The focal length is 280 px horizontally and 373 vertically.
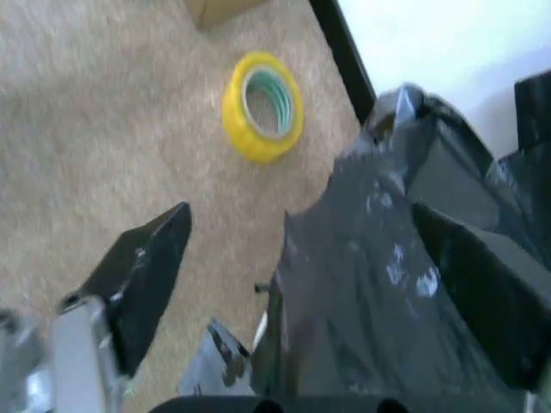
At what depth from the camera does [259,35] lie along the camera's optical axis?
0.491 m

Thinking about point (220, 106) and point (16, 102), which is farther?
point (220, 106)

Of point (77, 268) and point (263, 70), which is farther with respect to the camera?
point (263, 70)

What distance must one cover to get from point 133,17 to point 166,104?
3.83 inches

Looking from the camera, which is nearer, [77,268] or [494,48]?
[77,268]

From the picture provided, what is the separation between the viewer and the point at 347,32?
540 mm

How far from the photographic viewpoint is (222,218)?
40.0cm

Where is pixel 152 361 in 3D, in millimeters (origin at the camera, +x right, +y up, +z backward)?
(-137, -132, -318)

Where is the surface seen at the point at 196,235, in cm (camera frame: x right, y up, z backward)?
(-10.2, -2.7, -37.7)

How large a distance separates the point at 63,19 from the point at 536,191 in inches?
23.19

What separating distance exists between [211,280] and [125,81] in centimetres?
22.2

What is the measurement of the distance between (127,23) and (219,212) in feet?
0.738

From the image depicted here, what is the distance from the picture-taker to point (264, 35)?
496mm

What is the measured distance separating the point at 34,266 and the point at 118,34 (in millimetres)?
232

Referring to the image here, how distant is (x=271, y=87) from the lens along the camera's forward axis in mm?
462

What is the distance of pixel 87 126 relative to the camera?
0.323 meters

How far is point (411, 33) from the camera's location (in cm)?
46.4

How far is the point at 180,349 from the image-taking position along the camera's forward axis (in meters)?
0.329

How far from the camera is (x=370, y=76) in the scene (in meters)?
0.540

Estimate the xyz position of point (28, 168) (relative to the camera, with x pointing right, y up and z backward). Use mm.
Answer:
(-254, 32, -289)

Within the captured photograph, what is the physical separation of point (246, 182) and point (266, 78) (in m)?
0.132
